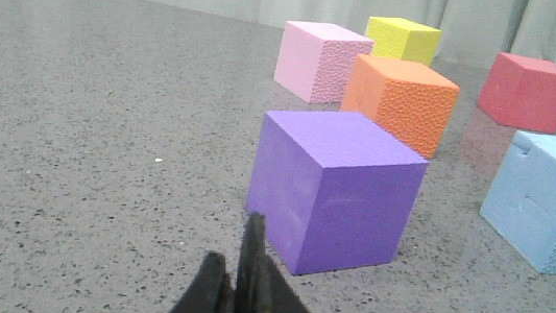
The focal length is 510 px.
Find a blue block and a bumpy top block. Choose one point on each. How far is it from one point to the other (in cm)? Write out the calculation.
Blue block: at (529, 206), depth ~ 29.2 cm
Bumpy top block: at (402, 39), depth ~ 56.5 cm
Difference in the image plane ~ 16.8 cm
Depth difference = 56.5 - 29.2 = 27.3 cm
Total distance = sqrt(difference in the image plane**2 + depth difference**2) = sqrt(16.8**2 + 27.3**2) = 32.1 cm
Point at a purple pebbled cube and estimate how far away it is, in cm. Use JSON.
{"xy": [334, 185], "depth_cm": 22.1}
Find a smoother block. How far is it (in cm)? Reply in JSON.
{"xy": [318, 51], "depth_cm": 44.7}
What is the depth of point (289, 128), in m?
0.245
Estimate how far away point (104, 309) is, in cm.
20.0
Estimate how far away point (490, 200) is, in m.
0.323
